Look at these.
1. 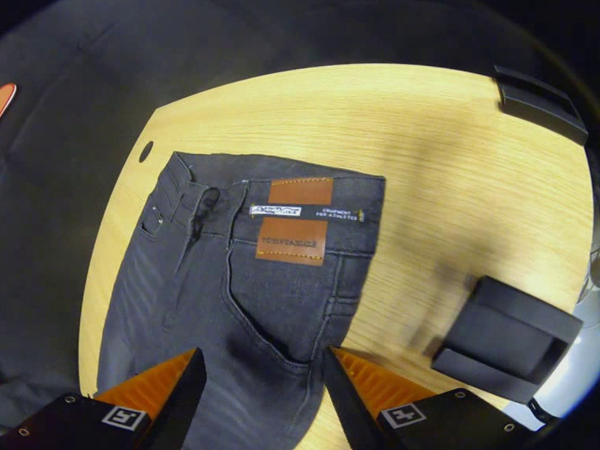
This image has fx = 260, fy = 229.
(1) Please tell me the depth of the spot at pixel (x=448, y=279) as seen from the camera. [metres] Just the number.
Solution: 0.12
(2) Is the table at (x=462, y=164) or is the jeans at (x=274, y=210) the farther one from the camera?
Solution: jeans
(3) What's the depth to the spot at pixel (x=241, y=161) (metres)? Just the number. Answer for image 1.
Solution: 0.23
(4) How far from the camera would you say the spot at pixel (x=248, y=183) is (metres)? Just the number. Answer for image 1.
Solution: 0.21
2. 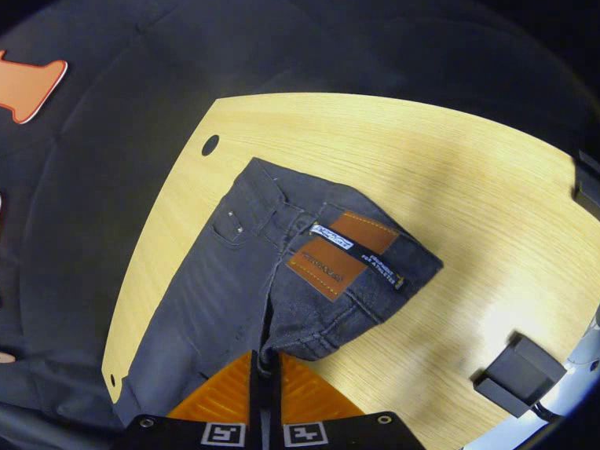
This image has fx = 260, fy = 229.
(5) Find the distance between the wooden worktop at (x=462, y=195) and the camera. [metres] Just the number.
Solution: 0.19
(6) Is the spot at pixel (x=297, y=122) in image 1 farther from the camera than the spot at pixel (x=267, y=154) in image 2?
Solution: No
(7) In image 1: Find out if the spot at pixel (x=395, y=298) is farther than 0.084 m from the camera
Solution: Yes
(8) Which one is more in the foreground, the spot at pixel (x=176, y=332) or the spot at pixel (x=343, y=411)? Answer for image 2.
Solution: spot at pixel (x=343, y=411)
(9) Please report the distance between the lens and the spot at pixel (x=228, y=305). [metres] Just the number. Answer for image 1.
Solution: 0.18
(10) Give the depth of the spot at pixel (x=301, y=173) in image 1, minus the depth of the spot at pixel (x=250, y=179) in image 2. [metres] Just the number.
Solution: -0.16
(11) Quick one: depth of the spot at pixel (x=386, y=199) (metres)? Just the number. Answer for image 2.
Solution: 0.23
